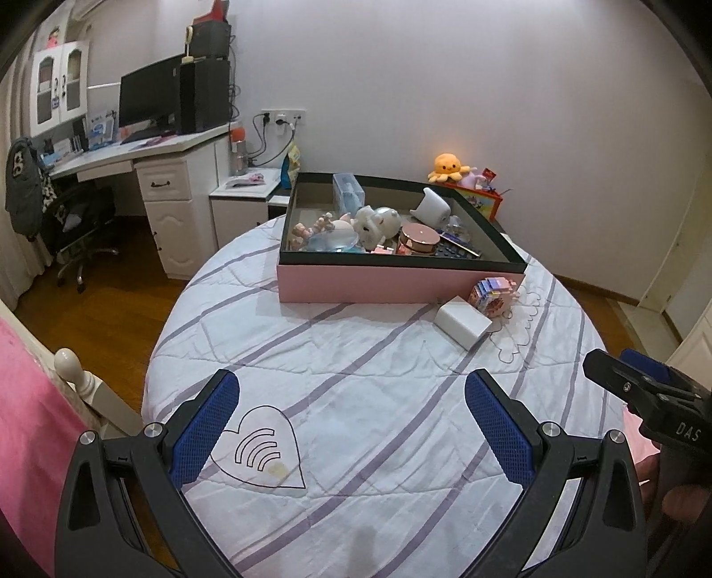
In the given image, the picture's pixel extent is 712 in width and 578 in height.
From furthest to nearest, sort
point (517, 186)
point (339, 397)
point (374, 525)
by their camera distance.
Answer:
point (517, 186), point (339, 397), point (374, 525)

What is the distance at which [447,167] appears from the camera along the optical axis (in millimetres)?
1151

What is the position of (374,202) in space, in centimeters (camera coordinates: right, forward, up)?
(4.2, 44.1, 15.1)

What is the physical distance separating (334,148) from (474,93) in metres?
0.81

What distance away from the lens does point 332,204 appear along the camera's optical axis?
1.434 ft

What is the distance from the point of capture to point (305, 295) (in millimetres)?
265

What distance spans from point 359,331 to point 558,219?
185.6cm

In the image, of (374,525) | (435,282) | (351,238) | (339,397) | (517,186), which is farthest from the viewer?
(517,186)

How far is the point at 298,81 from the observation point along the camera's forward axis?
1058mm

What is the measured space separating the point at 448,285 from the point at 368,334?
0.331 feet

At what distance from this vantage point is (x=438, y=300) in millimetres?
288

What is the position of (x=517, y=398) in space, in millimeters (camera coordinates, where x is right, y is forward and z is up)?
(155, 205, -98)

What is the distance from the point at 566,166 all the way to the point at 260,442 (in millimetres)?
1916

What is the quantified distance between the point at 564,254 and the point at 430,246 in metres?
1.95

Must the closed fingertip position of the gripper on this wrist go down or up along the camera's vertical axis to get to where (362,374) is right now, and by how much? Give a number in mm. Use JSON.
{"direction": "down", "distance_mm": 32}

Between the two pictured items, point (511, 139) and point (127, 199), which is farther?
point (127, 199)

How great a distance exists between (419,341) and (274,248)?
20.7 cm

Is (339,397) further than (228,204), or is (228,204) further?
(228,204)

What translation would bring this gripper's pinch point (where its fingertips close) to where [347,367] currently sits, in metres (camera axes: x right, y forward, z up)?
(-0.001, 0.087, -0.027)

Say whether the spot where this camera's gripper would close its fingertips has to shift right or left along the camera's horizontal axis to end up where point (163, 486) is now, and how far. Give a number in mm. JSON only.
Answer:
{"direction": "left", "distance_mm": 44}

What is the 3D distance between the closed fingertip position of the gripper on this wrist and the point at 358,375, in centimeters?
8.9

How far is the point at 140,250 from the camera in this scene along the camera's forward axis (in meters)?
1.41

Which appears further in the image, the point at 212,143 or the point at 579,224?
the point at 579,224

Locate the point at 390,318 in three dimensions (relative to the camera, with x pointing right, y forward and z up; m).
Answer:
(0.041, 0.267, -0.026)

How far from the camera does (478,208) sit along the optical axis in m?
1.22

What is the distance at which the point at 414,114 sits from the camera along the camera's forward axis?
1141mm

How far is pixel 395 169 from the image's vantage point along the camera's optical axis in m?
1.34
